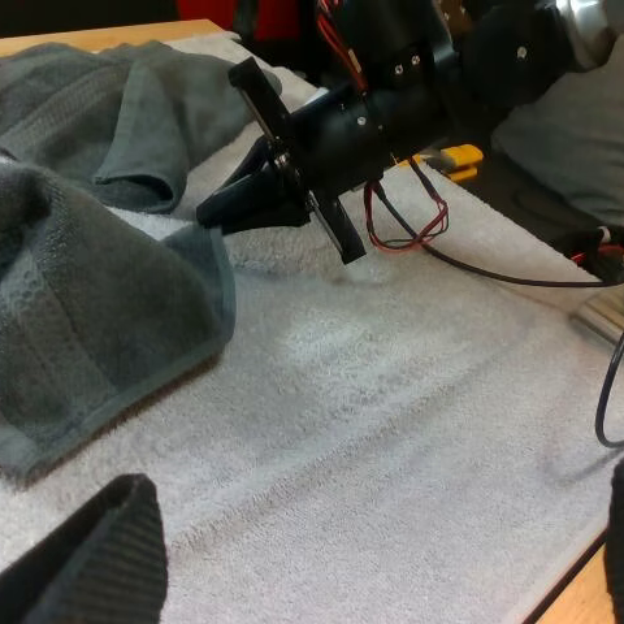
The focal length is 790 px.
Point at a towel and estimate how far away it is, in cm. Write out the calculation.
Location: (83, 315)
Edge pixels: (77, 190), (77, 446)
Size in the image = 446 - 190 = 256 px
Physical size ≈ 14.1 cm
Distance from the camera = focal length × physical size / size in the image = 790 × 14.1 / 256 = 43.5 cm
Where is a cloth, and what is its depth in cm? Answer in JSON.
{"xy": [121, 120], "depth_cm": 64.6}
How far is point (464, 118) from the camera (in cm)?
47.5
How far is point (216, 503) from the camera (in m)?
0.432
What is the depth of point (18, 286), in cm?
43.8
